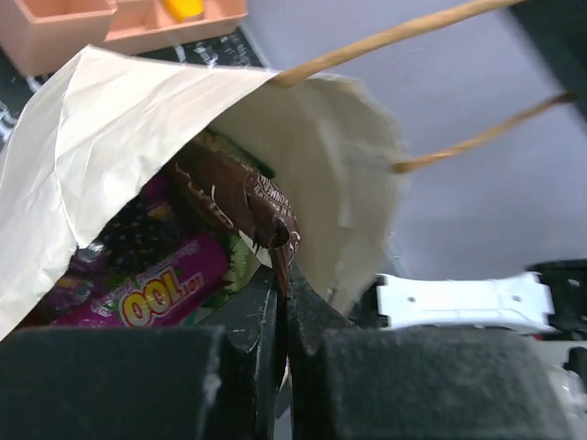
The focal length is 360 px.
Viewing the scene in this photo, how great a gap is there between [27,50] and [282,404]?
476 mm

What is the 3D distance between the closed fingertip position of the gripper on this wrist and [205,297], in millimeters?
178

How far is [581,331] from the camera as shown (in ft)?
1.246

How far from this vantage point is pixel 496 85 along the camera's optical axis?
0.470 meters

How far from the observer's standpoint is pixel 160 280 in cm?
28.3

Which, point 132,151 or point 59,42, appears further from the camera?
point 59,42

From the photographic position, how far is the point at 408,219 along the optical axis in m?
0.661

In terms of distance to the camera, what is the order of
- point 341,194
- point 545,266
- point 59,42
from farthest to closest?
1. point 545,266
2. point 59,42
3. point 341,194

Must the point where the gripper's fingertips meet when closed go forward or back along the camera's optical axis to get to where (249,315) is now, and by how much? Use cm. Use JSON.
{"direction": "back", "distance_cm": 6.3}

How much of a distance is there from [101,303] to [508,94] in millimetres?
526

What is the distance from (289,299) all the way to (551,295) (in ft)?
1.387

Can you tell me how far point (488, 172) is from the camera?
53.6 centimetres

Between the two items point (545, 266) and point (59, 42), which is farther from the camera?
point (545, 266)

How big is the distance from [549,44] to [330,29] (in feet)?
1.668

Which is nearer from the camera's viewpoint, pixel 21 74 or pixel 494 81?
pixel 21 74

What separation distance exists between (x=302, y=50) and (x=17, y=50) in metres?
0.407

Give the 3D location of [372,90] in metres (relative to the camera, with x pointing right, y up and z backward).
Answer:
(0.137, 0.211, -0.571)

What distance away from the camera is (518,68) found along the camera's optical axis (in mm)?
446

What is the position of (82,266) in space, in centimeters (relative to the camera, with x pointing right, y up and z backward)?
(-15.2, -3.2, -26.4)

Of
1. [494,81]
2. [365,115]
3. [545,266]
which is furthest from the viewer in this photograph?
[494,81]

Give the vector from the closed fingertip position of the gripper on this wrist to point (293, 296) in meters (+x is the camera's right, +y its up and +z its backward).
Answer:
(0.004, -0.002, 0.048)

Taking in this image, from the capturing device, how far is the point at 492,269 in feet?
2.003

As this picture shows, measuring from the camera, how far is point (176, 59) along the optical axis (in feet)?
1.615

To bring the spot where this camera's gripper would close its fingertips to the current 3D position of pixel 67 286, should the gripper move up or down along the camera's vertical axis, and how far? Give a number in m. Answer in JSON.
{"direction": "down", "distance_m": 0.028}

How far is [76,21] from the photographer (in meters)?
0.336

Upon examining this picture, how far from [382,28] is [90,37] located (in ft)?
1.248

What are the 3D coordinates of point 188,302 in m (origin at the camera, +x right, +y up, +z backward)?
(-0.080, -0.065, -0.292)
